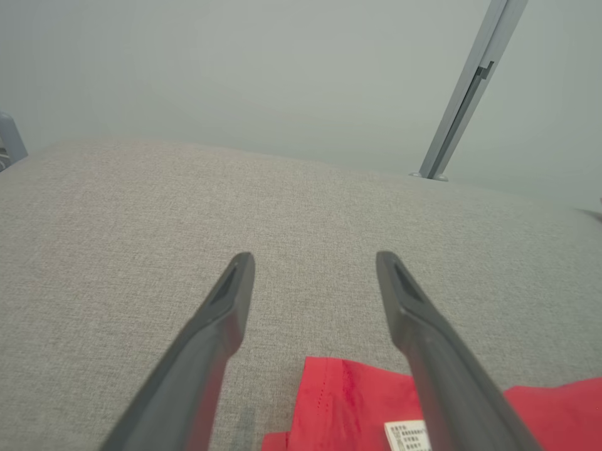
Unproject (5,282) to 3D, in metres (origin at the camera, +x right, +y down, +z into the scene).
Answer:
(-0.210, 0.041, 0.226)

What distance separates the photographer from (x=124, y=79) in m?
0.613

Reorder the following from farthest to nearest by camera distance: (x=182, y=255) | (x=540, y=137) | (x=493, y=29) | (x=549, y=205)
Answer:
(x=540, y=137) → (x=493, y=29) → (x=549, y=205) → (x=182, y=255)

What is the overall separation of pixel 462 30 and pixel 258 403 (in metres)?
0.675

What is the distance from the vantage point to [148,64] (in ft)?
1.949

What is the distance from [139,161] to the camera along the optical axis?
0.381 metres

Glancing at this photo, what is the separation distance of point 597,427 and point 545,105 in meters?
0.697

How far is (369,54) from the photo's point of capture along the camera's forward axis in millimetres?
576

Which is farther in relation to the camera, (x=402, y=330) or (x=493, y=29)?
(x=493, y=29)

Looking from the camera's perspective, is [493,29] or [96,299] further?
[493,29]

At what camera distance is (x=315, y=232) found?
29.9 centimetres

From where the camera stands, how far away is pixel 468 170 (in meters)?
0.745

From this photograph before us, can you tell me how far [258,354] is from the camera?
0.661 feet

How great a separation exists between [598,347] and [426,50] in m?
0.550

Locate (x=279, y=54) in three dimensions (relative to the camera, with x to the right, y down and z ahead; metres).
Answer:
(-0.039, -0.321, 0.580)

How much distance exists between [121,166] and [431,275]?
1.164 ft

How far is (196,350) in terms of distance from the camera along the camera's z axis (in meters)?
0.071
